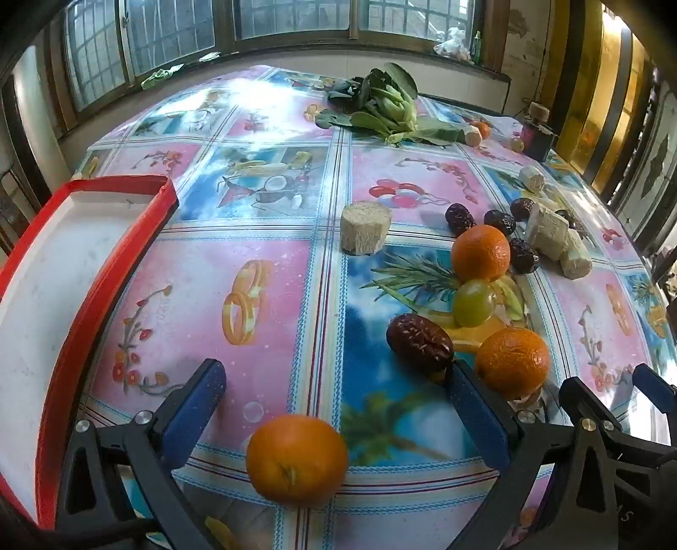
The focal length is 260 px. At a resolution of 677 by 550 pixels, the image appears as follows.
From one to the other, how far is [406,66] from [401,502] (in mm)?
1232

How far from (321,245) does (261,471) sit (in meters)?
0.117

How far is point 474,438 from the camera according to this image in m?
0.073

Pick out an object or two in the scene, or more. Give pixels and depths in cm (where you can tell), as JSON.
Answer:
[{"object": "orange", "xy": [296, 459], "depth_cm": 6.1}, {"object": "red date", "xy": [420, 344], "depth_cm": 9.7}, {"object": "green grape", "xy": [474, 303], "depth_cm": 10.6}, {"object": "red-rimmed white tray", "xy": [51, 271]}]

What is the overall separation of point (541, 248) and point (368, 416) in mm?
160

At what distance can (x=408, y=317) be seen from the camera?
105 millimetres

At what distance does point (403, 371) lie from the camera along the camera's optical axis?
10.5cm

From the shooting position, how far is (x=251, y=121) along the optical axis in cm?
24.8

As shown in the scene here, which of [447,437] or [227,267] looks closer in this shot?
[447,437]

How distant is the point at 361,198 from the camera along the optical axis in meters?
0.174

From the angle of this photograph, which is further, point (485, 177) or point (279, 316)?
point (485, 177)

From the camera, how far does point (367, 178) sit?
0.190 metres

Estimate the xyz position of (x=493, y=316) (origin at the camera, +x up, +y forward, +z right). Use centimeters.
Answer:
(-1.6, 12.0, 8.4)

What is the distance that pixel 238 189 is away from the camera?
0.183m

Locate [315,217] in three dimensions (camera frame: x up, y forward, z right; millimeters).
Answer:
(43, 161, -13)

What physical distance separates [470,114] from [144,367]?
0.552 meters

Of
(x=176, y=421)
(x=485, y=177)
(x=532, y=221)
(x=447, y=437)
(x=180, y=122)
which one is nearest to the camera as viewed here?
(x=176, y=421)

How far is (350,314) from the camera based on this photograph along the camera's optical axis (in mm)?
121
